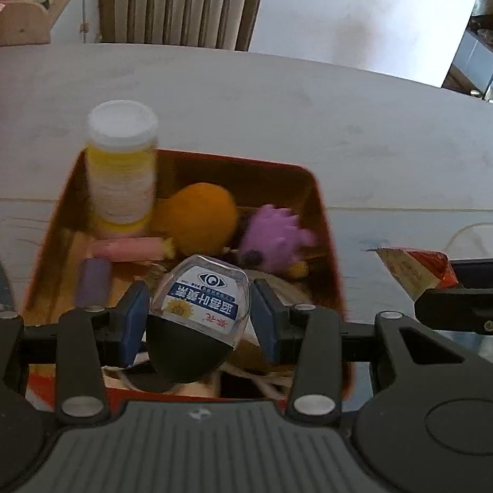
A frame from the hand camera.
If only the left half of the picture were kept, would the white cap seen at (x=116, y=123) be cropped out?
no
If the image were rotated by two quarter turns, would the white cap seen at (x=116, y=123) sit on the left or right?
right
